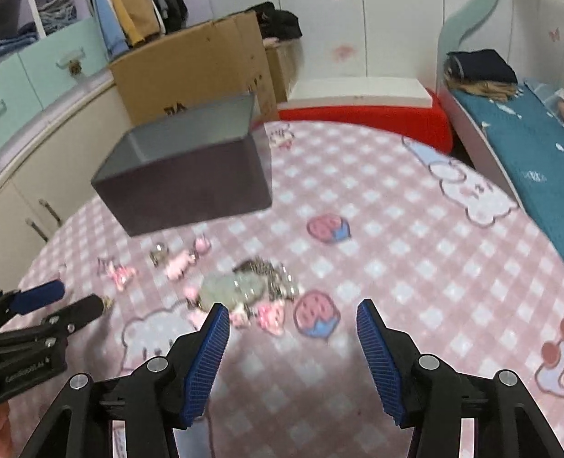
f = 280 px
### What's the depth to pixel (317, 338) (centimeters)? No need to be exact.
15

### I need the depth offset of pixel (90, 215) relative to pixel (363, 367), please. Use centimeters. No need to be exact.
16

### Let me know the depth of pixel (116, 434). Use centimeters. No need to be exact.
12

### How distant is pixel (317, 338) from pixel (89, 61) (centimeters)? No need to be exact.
116

